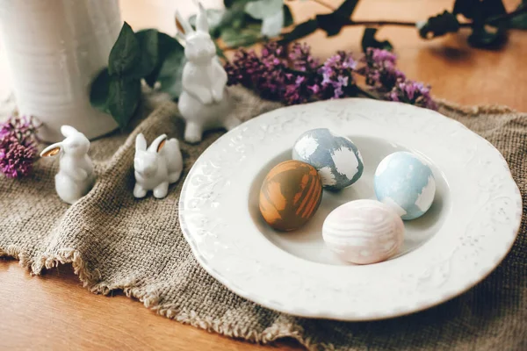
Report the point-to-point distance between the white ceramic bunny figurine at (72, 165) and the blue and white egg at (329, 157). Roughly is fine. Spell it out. Twenty centimetres.
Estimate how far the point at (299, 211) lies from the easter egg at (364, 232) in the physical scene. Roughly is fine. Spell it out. Six centimetres.
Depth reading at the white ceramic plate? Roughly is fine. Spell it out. Fifty-nine centimetres.
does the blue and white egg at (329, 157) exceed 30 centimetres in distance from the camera Yes.
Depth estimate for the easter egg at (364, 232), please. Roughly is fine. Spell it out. Fifty-four centimetres.
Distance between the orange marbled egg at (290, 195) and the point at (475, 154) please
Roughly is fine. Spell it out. Fifteen centimetres.
